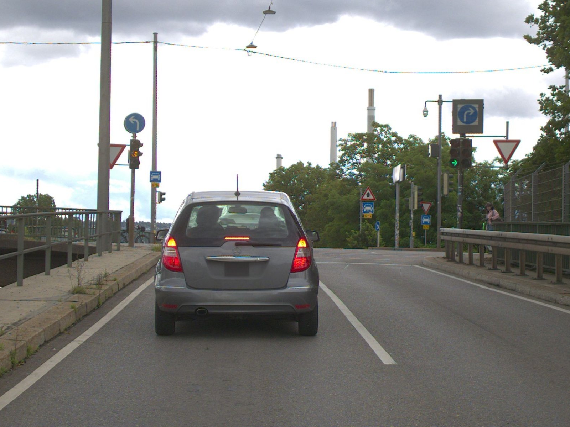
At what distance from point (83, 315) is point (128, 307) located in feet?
7.29

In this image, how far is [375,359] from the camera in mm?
11357

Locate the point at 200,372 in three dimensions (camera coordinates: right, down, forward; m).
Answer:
(-0.71, 1.33, 10.28)

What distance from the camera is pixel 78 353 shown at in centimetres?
1147

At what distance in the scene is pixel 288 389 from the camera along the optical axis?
947cm

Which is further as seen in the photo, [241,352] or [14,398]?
[241,352]

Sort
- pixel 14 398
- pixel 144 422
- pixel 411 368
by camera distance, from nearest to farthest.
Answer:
1. pixel 144 422
2. pixel 14 398
3. pixel 411 368

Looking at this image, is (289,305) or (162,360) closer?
(162,360)

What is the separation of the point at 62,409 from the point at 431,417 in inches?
101

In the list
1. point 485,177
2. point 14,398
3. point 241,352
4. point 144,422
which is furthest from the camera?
point 485,177

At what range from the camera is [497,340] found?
1297 centimetres

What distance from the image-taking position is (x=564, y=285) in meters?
20.0

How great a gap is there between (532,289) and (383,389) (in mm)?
10929

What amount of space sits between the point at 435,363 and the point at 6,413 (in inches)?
170

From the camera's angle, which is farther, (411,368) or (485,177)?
(485,177)

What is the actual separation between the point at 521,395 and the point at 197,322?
170 inches

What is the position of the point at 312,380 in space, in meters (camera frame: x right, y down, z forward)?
(0.22, 1.35, 9.95)

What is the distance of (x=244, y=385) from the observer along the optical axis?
31.6 ft

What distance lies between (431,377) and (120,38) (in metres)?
23.0

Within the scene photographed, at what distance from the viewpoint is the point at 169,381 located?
992cm

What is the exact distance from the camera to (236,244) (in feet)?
40.3

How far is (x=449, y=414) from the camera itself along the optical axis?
27.8 ft

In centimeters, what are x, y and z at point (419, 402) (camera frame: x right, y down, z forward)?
(99, 139, 899)
